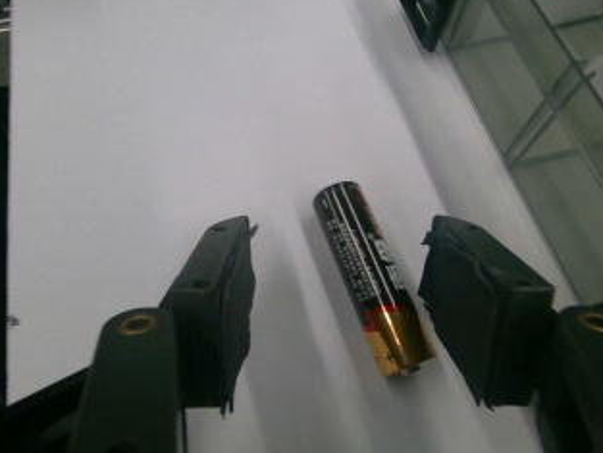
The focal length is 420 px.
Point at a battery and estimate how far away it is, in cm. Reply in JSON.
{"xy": [372, 280], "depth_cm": 10.0}
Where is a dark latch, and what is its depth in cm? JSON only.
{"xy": [424, 12], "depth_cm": 13.3}
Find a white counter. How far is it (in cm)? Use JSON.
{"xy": [147, 135], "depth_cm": 13.4}
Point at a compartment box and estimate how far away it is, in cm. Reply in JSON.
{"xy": [590, 155], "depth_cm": 8.9}
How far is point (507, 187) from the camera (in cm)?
12.6
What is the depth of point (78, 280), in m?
0.12
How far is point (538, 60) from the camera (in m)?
0.10
